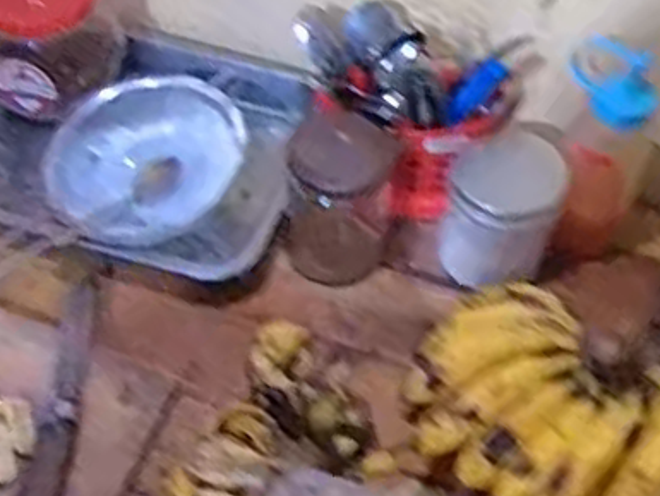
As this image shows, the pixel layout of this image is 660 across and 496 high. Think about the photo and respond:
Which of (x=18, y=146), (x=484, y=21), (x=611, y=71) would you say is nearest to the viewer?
(x=611, y=71)

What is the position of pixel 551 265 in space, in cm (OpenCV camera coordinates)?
(18.7, 1.4, 86.1)

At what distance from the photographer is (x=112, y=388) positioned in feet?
2.496

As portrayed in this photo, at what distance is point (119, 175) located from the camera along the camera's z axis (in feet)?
2.897

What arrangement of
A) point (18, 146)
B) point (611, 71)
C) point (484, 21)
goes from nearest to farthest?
point (611, 71) → point (484, 21) → point (18, 146)

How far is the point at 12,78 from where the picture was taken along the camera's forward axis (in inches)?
34.15

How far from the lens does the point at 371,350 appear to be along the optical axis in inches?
32.52

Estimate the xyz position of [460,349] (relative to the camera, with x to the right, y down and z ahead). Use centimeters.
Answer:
(9.8, 7.6, 76.1)

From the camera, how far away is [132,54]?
0.935m

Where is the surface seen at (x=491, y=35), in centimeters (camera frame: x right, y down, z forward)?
(12.9, -17.0, 81.1)

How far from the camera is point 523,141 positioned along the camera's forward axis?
80.0cm

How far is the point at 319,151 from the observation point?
2.570ft

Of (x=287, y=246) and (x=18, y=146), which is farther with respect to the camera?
(x=18, y=146)

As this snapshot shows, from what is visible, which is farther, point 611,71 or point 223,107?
point 223,107

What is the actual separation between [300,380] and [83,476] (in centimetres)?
17.4

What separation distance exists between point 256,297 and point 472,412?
217 millimetres

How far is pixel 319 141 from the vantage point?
0.783 meters

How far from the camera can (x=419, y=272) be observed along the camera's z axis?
0.842 metres

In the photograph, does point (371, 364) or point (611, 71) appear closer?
point (611, 71)

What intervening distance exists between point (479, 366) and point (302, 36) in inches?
12.22

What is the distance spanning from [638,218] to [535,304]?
0.525 ft

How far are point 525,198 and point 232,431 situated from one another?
295mm

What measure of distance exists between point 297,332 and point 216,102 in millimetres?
226
